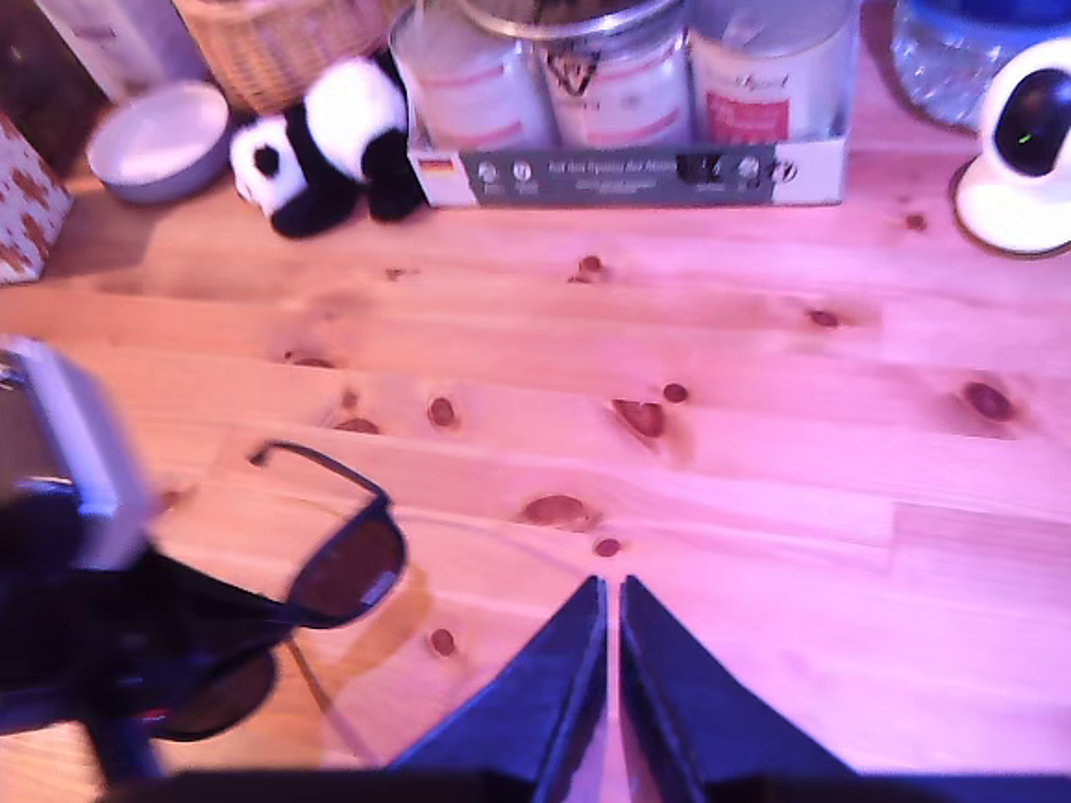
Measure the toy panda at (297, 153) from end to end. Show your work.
Actual size: about 13.8 cm
Edge pixels: (232, 166), (406, 132)
Size in the image = sqrt((406 - 232)^2 + (166 - 132)^2) = 177 px
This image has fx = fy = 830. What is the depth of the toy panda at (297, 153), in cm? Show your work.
Depth = focal length * actual size / size in the image = 830 * 13.8 / 177 = 64.7 cm
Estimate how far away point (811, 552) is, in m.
0.447
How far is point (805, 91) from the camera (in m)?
0.517
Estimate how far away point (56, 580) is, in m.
0.224
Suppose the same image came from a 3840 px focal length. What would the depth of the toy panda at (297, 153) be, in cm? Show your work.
Depth = focal length * actual size / size in the image = 3840 * 13.8 / 177 = 299.4 cm
